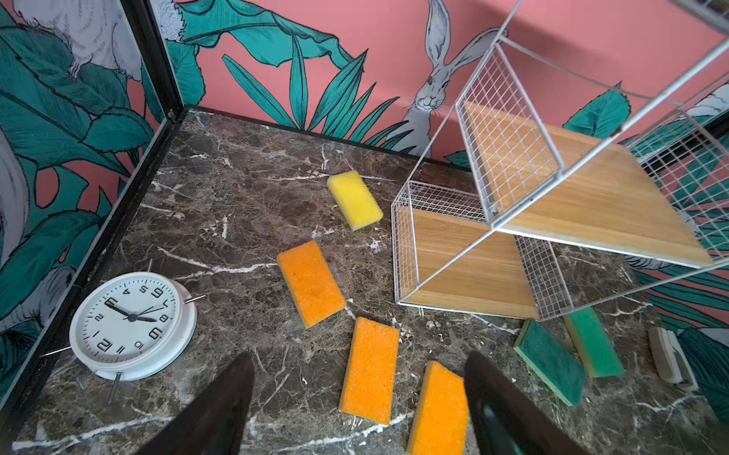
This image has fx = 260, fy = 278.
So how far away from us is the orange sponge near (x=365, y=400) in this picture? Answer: 34.2 centimeters.
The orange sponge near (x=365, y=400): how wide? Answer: 7.1 centimeters.
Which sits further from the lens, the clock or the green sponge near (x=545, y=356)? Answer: The green sponge.
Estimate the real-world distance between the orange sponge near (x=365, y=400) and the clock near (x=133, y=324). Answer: 29.7 centimeters.
